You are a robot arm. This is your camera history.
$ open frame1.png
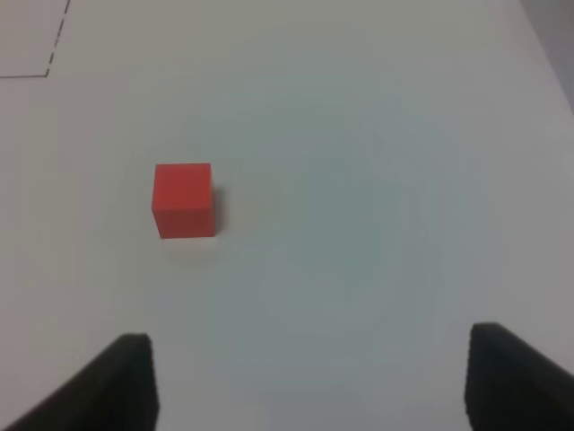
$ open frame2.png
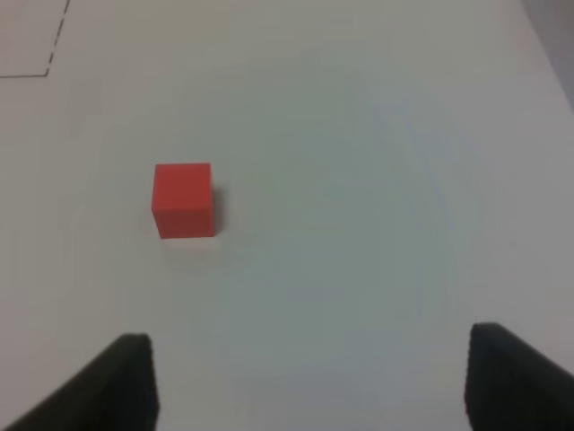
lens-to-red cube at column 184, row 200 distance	38.1 centimetres.
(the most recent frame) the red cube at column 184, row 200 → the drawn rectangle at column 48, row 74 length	24.0 centimetres.
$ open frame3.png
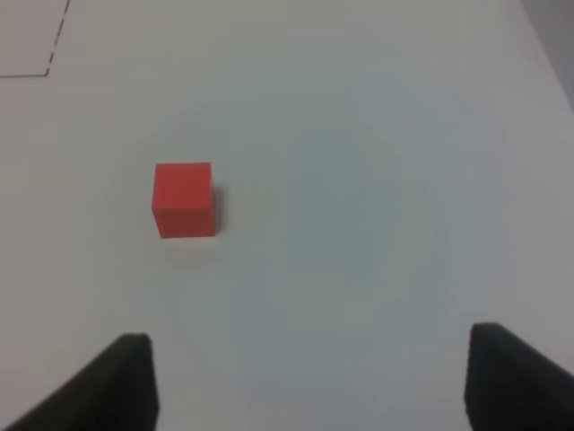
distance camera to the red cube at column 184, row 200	38.0 centimetres.
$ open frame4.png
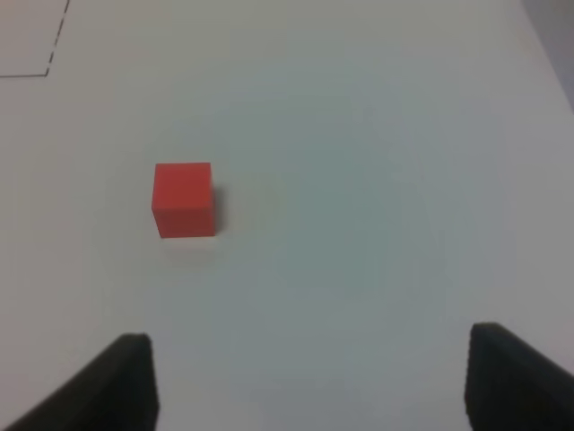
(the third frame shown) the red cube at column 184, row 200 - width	4.2 centimetres.
